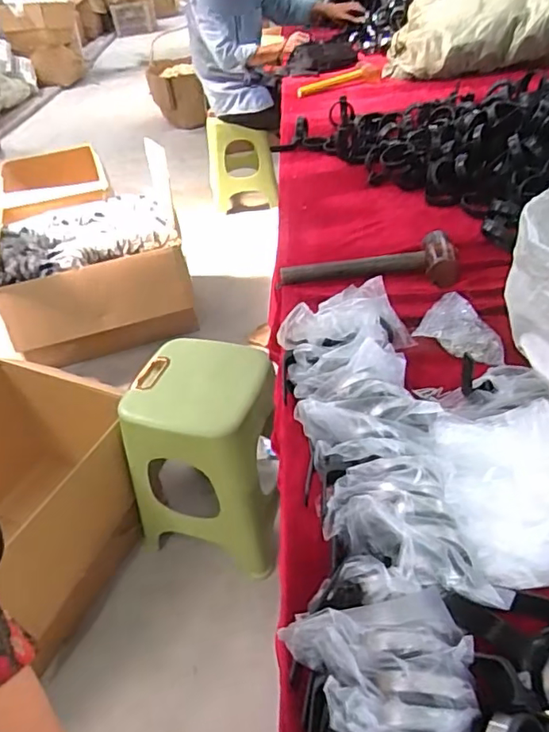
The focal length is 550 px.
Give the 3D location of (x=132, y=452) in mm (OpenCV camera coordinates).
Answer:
(-298, 180, 1157)

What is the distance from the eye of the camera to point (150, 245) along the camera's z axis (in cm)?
191.2

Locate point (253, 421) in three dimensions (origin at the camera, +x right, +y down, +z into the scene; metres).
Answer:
(-0.042, 0.113, 1.114)

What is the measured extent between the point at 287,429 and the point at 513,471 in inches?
10.40

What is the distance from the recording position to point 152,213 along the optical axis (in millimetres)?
2091

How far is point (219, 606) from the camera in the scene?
1266 mm

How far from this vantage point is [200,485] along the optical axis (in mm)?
1563

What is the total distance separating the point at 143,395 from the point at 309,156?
0.774 meters

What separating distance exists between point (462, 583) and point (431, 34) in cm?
202.4

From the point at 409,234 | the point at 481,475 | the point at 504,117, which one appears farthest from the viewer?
the point at 504,117

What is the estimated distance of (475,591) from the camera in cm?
44.2

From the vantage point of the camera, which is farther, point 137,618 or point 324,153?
point 324,153

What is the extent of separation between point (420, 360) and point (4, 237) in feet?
5.685

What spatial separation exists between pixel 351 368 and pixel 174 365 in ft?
2.367

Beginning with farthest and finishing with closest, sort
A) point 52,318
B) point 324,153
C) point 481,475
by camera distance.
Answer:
1. point 52,318
2. point 324,153
3. point 481,475

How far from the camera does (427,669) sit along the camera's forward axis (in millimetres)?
388

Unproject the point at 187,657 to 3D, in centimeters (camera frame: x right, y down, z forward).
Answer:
(-18.6, 62.5, 118.6)

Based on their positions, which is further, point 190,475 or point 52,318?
point 52,318

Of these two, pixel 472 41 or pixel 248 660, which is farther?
pixel 472 41

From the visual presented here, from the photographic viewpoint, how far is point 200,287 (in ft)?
7.368

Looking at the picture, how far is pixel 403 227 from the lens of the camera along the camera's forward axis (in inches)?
43.61

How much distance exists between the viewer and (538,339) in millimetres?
724

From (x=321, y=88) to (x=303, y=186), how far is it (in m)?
0.858
